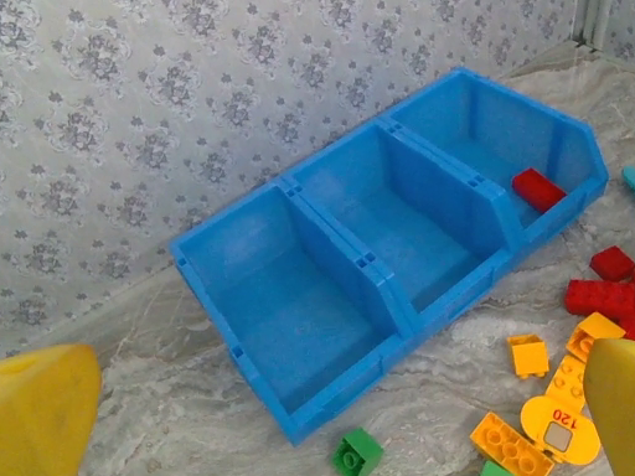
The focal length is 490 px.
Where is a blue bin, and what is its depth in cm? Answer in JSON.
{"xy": [335, 267], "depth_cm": 55.0}
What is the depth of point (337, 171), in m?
0.625
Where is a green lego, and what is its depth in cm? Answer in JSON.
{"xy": [357, 455], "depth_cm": 43.9}
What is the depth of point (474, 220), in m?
0.547
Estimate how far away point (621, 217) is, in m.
0.590
